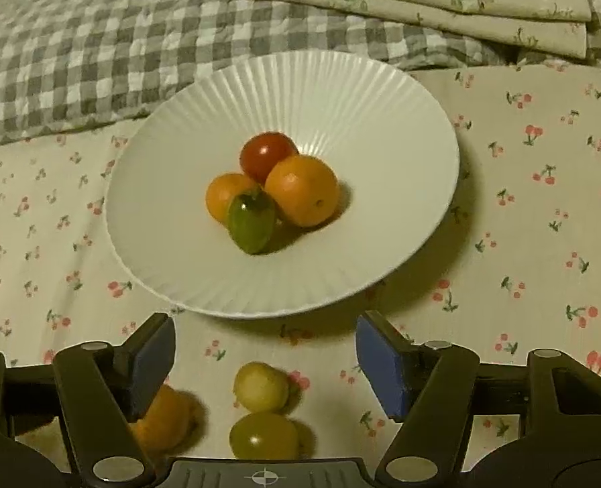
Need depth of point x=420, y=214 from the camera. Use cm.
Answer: Approx. 25.5 cm
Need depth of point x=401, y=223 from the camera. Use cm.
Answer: Approx. 26.0 cm
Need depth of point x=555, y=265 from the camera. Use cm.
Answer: Approx. 25.0 cm
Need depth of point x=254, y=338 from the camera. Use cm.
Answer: Approx. 26.8 cm
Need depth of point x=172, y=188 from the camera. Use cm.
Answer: Approx. 31.8 cm
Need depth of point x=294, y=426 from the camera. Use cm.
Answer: Approx. 22.0 cm
